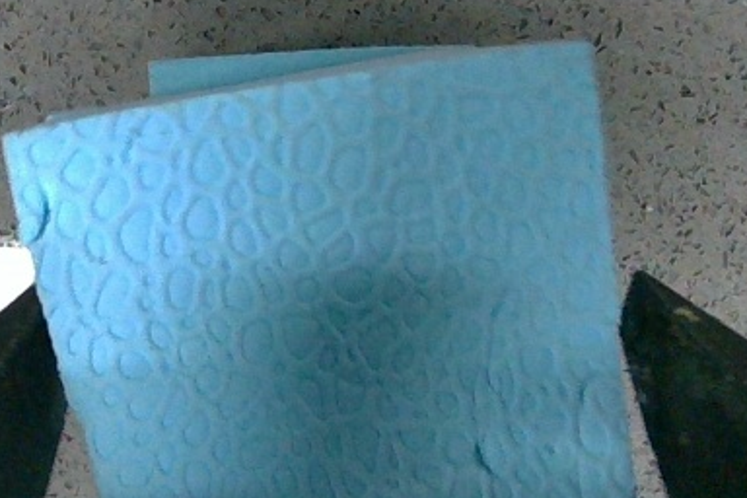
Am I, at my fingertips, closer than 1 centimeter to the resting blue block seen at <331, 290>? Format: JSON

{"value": false}

